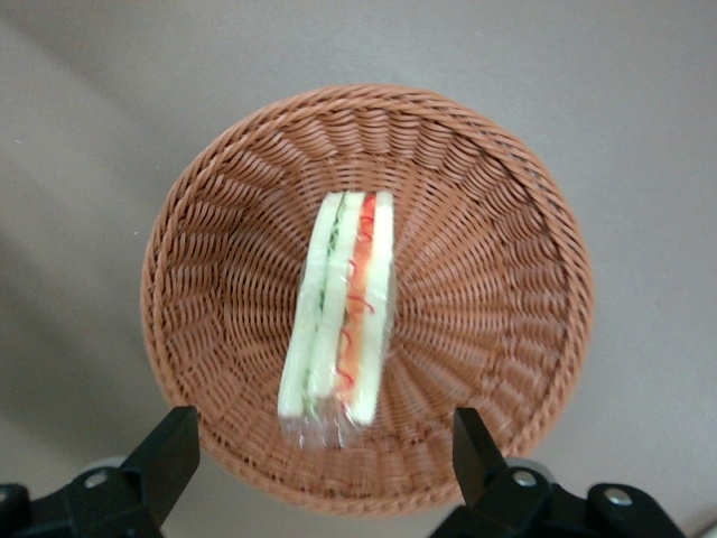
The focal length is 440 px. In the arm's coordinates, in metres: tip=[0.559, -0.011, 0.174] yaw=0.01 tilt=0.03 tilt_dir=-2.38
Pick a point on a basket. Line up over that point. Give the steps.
Basket: at (492, 281)
Spot straight below the gripper: (340, 352)
Gap right in the image ≈ 0.105 m
Gap up in the image ≈ 0.018 m
Image right, in the arm's axes = (cos(yaw), sin(yaw)) = (cos(0.01), sin(0.01)) = (1.000, 0.010)
Image up, in the arm's axes = (-sin(yaw), cos(yaw)) = (-0.010, 1.000)
Move = gap right × image right + gap up × image up = 0.105 × (1.000, 0.010) + 0.018 × (-0.010, 1.000) = (0.105, 0.019) m
Goal = tip + move = (0.559, -0.011) + (0.105, 0.019) = (0.664, 0.008) m
Distance to move = √(0.105² + 0.019²) = 0.107 m
Lined up already (within 0.02 m)? 0.107 ≥ 0.02, so no
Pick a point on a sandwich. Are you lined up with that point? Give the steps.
Sandwich: at (340, 308)
Spot straight below the gripper: (340, 352)
Gap right in the image ≈ -0.001 m
Gap up in the image ≈ 0.019 m
Image right, in the arm's axes = (cos(yaw), sin(yaw)) = (cos(0.01), sin(0.01)) = (1.000, 0.010)
Image up, in the arm's axes = (-sin(yaw), cos(yaw)) = (-0.010, 1.000)
Move = gap right × image right + gap up × image up = -0.001 × (1.000, 0.010) + 0.019 × (-0.010, 1.000) = (-0.001, 0.019) m
Goal = tip + move = (0.559, -0.011) + (-0.001, 0.019) = (0.558, 0.008) m
Distance to move = √((-0.001)² + 0.019²) = 0.019 m
Lined up (within 0.02 m)? 0.019 < 0.02, so yes
